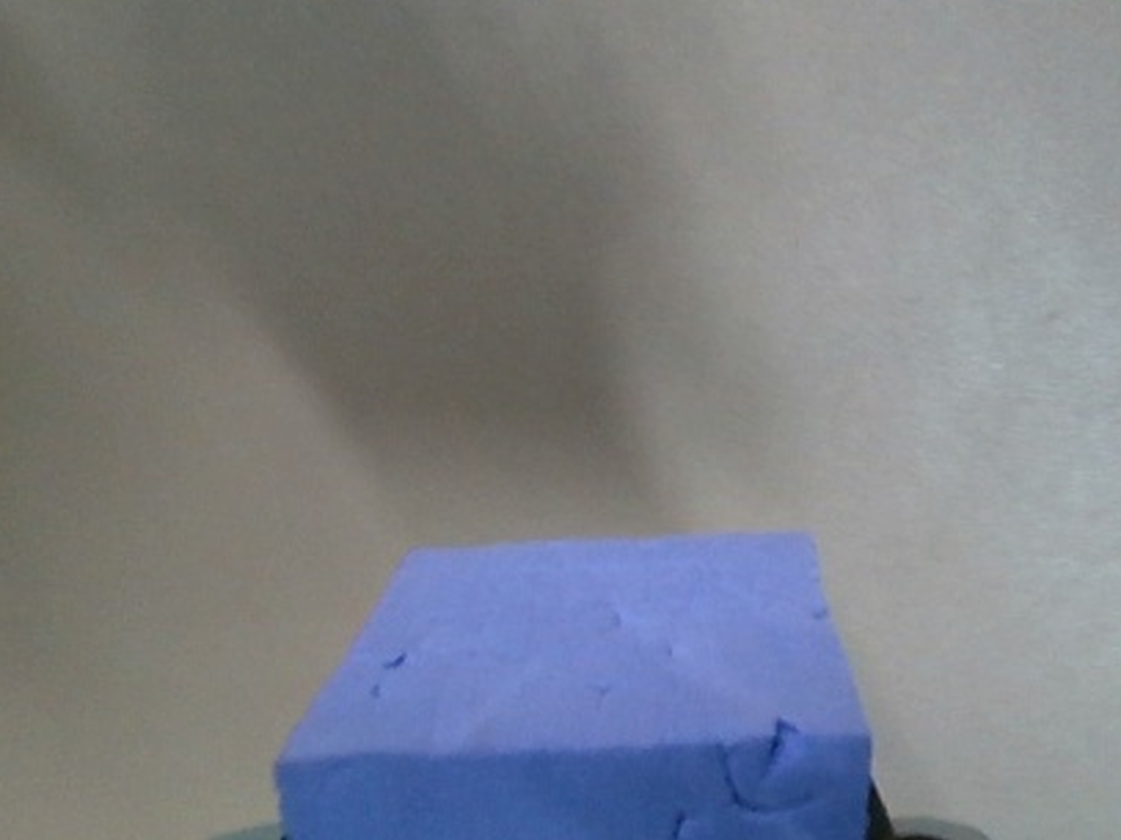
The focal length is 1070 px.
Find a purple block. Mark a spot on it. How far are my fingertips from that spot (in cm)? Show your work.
Where the fingertips would meet: pixel (608, 750), depth ~ 16.4 cm
Purple block: pixel (571, 778), depth ~ 11.3 cm
Ahead = object depth - fingertip depth = 11.3 - 16.4 = -5.1 cm
Right of the fingertips ~ -0.1 cm
Down from the fingertips ~ -1.6 cm
Straight-line distance = sqrt(ahead**2 + right**2 + down**2) = sqrt((-5.1)**2 + (-0.1)**2 + (-1.6)**2) = 5.3 cm
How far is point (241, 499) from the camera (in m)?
0.277
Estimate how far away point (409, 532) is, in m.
0.276
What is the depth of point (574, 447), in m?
0.268
